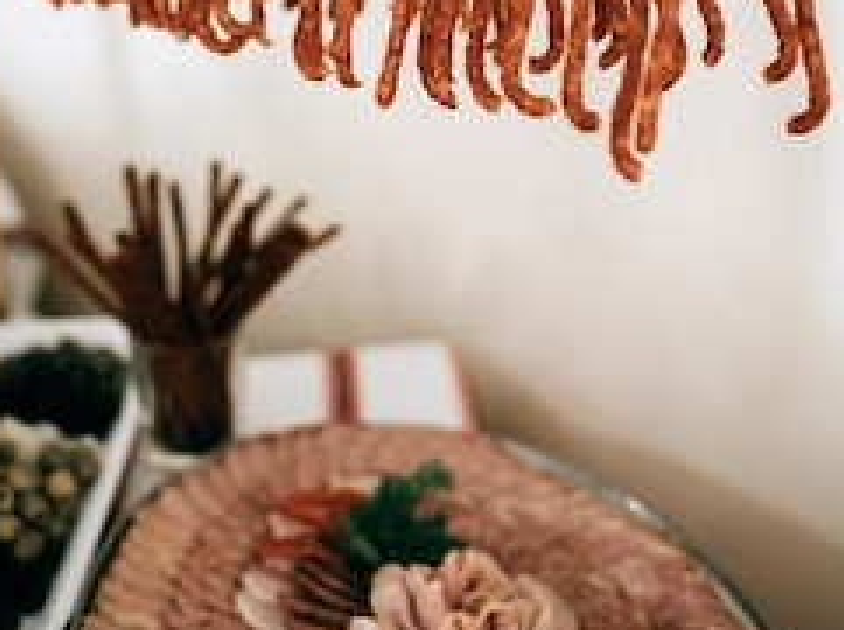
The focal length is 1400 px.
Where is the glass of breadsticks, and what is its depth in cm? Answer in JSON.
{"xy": [183, 292], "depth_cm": 84.1}
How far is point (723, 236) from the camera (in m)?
0.823
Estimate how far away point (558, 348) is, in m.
0.949
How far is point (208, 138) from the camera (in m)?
1.133
